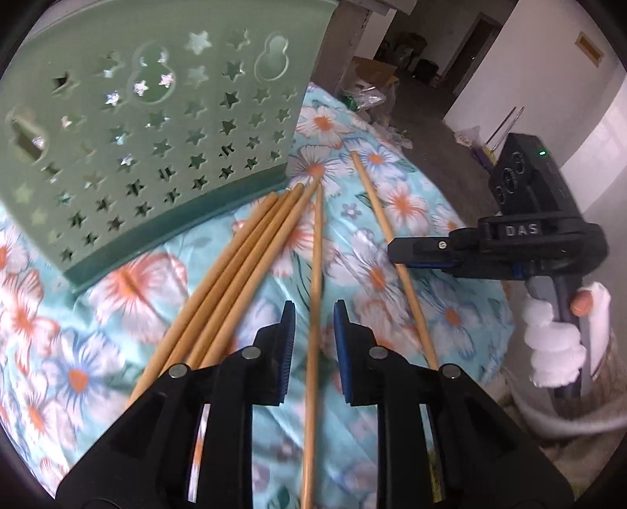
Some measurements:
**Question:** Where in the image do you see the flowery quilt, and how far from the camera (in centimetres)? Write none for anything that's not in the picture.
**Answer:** [450, 313], 16.7 cm

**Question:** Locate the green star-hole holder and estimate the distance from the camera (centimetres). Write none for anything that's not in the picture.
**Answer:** [157, 132], 8.2 cm

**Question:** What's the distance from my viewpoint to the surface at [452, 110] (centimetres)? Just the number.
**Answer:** 197.5

